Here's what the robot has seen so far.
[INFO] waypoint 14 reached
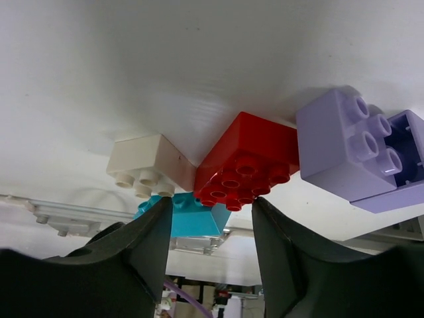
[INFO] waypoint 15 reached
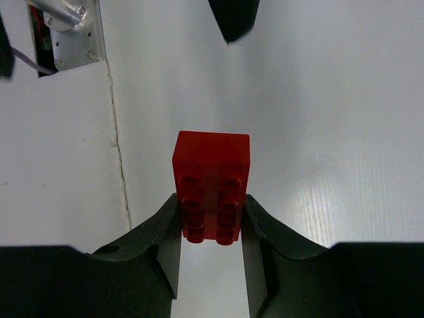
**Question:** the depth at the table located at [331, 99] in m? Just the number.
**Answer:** 0.304

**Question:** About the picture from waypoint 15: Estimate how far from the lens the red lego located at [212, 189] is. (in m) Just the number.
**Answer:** 0.115

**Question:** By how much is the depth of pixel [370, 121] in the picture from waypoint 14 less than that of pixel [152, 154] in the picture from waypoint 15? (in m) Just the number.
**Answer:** 0.276

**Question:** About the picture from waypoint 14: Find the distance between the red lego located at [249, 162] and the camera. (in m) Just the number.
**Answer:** 0.105

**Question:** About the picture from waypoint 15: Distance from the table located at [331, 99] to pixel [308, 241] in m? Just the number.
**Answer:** 0.264

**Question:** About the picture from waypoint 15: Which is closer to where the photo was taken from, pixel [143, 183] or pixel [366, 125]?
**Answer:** pixel [366, 125]

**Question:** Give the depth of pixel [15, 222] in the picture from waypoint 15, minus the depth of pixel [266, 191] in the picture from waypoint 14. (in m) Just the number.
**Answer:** 0.328

